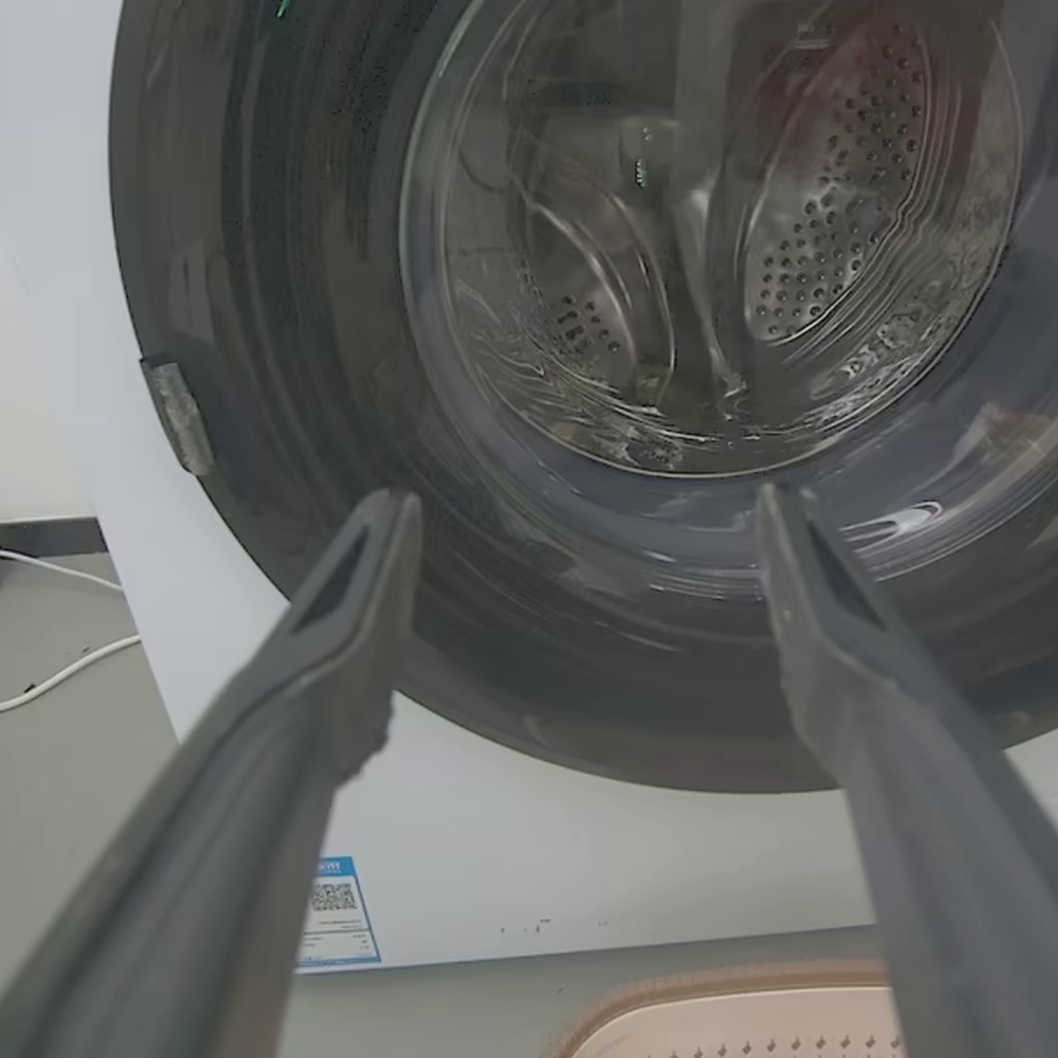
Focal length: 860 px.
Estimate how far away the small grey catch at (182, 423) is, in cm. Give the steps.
Real size ≈ 4.7 cm
Edges: (159, 365), (204, 479)
Size in pixels = √((204 − 159)² + (479 − 365)²) = 123 px
Depth = focal length × real size ÷ size in pixels = 860 × 4.7 ÷ 123 = 32.9 cm
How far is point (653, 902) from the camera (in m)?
0.543
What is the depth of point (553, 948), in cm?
56.0
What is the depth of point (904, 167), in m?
0.385
